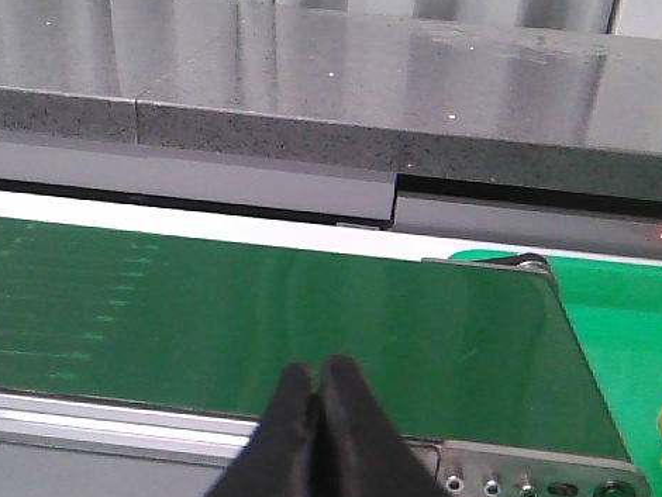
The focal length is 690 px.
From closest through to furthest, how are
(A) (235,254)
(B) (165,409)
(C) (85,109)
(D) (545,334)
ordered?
(B) (165,409), (D) (545,334), (A) (235,254), (C) (85,109)

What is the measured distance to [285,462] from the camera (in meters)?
0.082

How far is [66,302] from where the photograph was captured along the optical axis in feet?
1.116

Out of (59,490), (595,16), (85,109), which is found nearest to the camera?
(59,490)

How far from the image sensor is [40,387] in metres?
0.283

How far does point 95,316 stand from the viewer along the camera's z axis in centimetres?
33.1

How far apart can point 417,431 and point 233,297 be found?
12.3 cm

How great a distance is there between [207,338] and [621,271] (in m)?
0.325

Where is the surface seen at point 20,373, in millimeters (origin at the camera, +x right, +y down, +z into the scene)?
(-129, 52, 289)

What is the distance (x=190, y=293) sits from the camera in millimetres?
357

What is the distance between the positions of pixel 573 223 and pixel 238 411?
16.10 inches

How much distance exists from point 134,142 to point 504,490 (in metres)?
0.422

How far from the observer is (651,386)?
43.7 centimetres

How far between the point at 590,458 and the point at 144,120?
43.1cm

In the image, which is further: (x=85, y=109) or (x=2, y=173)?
(x=2, y=173)

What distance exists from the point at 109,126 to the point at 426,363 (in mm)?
373

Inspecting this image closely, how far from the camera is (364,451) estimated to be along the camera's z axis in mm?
84

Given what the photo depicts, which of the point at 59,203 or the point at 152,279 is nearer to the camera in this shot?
the point at 152,279

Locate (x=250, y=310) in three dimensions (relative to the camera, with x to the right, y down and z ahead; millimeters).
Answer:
(-41, 31, 348)

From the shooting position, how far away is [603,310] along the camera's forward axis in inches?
20.02

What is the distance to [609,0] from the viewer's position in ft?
3.588

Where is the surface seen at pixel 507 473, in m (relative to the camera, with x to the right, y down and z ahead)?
(0.068, 0.087, 0.276)

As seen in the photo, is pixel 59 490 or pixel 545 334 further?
pixel 545 334
